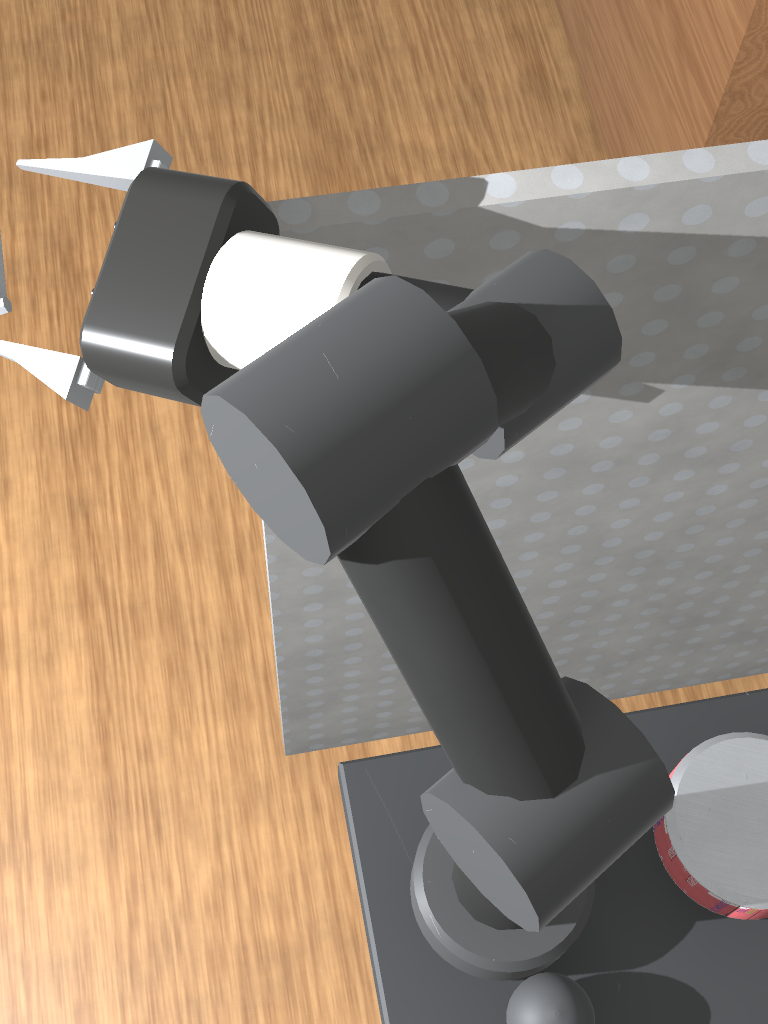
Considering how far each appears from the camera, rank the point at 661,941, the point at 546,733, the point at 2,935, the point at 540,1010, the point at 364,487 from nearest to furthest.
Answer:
1. the point at 364,487
2. the point at 546,733
3. the point at 540,1010
4. the point at 661,941
5. the point at 2,935

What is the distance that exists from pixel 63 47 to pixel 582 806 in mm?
1764

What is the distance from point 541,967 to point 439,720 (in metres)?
0.212

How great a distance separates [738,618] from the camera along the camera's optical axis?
4.552ft

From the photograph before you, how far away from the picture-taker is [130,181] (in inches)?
26.51

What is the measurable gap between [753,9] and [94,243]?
2.919 ft

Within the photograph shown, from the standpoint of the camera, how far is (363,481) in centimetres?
40.6

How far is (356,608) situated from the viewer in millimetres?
1171

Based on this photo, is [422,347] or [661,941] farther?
[661,941]

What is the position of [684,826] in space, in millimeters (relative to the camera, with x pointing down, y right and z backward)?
(148, 142, -644)

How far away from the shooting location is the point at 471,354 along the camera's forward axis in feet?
1.367

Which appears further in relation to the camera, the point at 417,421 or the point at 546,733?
the point at 546,733

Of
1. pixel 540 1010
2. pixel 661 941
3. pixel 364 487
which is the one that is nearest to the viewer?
pixel 364 487

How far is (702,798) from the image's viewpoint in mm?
650

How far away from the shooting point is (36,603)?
5.208ft

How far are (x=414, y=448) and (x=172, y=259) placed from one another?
0.849 ft

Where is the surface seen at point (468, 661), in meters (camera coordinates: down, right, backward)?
(0.049, 0.028, -0.452)

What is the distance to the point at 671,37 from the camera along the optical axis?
5.296 feet

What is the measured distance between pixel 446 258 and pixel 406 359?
0.349m

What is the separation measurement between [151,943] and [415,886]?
878 mm

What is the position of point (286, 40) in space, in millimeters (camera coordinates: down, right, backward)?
(-690, -143, -1997)

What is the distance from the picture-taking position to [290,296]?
1.971 ft

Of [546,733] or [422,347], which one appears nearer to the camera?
[422,347]
